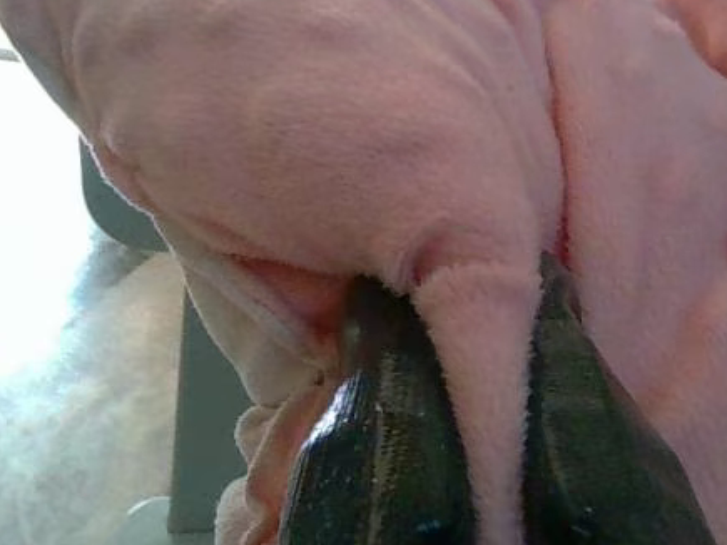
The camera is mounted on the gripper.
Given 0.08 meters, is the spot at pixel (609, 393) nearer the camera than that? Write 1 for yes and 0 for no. 1
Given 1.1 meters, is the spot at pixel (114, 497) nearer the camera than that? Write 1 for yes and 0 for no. 1
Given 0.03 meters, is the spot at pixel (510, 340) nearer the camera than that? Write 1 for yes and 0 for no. 0
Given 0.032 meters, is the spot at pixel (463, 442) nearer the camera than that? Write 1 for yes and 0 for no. 0
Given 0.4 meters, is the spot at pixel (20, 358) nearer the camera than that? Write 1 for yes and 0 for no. 0
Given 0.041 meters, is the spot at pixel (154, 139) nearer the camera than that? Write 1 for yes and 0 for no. 0
